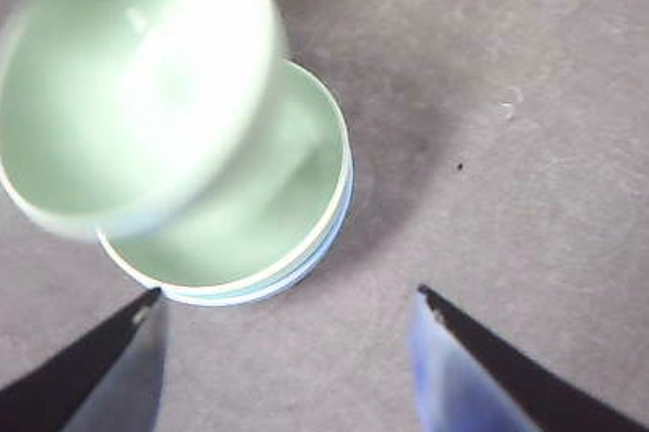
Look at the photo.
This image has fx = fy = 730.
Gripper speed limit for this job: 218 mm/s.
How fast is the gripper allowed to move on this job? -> Up to 218 mm/s
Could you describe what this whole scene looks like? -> A blurry, pale green bowl is tilted above a stack of similar bowls, which have light rims and bluish outsides. They are on a plain greyish surface with a few small specks and marks. Two dark, pointed gripper fingers reach in from the bottom corners.
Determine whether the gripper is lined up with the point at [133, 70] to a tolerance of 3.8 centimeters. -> No.
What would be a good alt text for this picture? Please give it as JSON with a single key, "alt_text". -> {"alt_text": "Wrist-camera view of pale green bowls on a grey surface, one tilted above the others, with two gripper fingertips in the foreground"}
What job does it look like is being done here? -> It looks like bowls are being stacked or unstacked.
